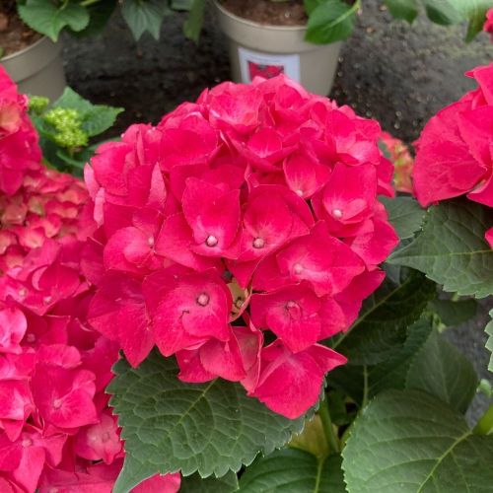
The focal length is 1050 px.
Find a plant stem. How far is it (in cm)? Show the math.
Pixel: (328, 427)
Opposite edges: (321, 401), (335, 453)
Span in the image = √((335 − 321)² + (453 − 401)²) = 54 px
Actual span ≈ 3.7 cm
Depth = focal length × actual span ÷ span in the image = 1050 × 3.7 ÷ 54 = 71.9 cm
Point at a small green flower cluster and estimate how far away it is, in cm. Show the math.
Pixel: (67, 127)
Opposite edges: (53, 108), (81, 146)
Span in the image = √((81 − 53)² + (146 − 108)²) = 47 px
Actual span ≈ 3.6 cm
Depth = focal length × actual span ÷ span in the image = 1050 × 3.6 ÷ 47 = 80.4 cm
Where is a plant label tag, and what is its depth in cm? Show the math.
Pixel: (267, 65)
Opposite edges: (240, 63), (299, 67)
Span in the image = √((299 − 240)² + (67 − 63)²) = 59 px
Actual span ≈ 6.8 cm
Depth = focal length × actual span ÷ span in the image = 1050 × 6.8 ÷ 59 = 121.0 cm
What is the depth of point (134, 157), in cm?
59.6
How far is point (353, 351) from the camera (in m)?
0.696
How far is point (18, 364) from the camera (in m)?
0.598
